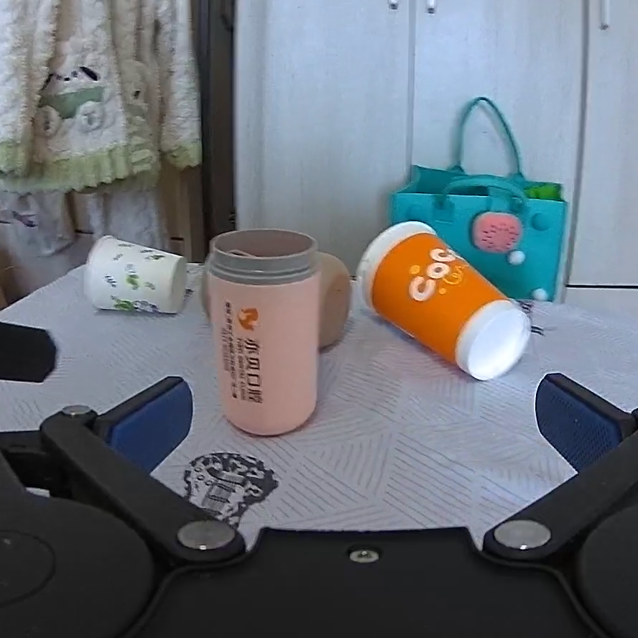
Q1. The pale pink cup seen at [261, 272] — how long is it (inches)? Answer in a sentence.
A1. Judging from the image, the pale pink cup seen at [261, 272] is about 4.7 inches long.

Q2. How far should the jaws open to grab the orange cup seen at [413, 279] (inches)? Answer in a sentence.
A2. The width across the orange cup seen at [413, 279] works out to 2.7 inches.

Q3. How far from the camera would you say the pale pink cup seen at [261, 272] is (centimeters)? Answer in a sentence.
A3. The pale pink cup seen at [261, 272] sits 26.6 centimeters from the camera.

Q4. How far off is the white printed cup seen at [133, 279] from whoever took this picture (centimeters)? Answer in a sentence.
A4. The estimated depth of the white printed cup seen at [133, 279] from the camera is 43.7 centimeters.

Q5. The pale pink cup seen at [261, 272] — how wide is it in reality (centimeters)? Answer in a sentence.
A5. The span of the pale pink cup seen at [261, 272] from edge to edge is 5.8 centimeters.

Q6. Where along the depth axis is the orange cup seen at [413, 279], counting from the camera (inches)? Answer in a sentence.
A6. The camera sees the orange cup seen at [413, 279] at a depth of 16.3 inches.

